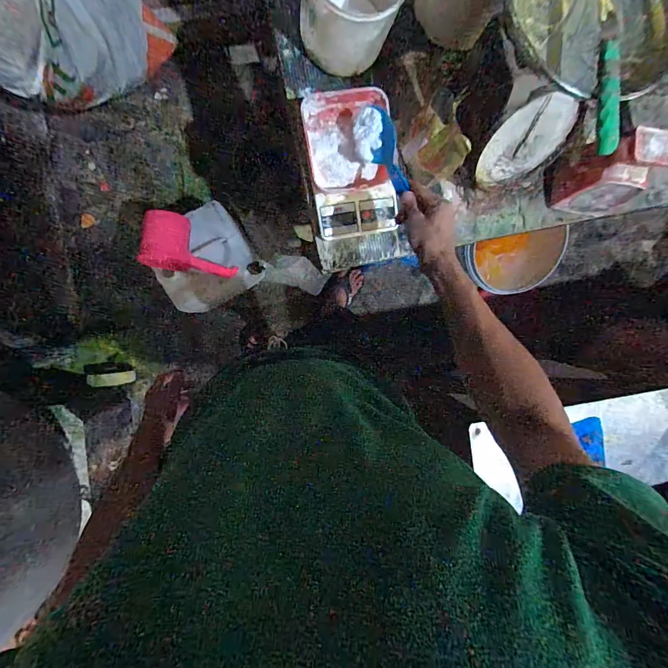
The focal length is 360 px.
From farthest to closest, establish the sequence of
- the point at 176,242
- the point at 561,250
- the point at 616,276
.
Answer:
the point at 616,276 → the point at 561,250 → the point at 176,242

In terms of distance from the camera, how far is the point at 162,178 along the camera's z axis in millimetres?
1334

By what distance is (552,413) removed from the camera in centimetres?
37.3

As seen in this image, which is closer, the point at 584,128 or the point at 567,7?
the point at 567,7

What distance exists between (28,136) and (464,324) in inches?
55.33

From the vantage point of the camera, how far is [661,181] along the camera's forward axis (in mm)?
759

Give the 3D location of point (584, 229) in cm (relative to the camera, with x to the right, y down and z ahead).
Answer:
(96.2, -40.0, 139.8)

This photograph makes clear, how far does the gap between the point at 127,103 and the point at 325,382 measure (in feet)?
4.017

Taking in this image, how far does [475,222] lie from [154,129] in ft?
3.816

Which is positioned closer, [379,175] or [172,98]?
[379,175]

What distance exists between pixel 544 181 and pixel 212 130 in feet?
3.640

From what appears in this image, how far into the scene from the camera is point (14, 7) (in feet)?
2.066

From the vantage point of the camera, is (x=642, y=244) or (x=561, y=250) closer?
(x=561, y=250)

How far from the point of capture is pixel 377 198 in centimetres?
67.8

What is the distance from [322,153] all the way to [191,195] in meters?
0.919

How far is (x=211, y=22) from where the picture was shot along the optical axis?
1111mm

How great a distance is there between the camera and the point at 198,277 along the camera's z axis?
39.40 inches

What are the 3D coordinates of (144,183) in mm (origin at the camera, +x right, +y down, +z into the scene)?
(-694, -551, 1332)

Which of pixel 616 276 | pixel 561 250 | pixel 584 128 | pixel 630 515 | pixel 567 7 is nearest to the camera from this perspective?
pixel 630 515

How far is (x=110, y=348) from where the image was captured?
1299 mm

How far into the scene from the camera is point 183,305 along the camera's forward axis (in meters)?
1.037

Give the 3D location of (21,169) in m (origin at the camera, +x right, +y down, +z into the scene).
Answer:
(-0.959, -0.503, 1.117)

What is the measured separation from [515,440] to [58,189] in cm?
149.4
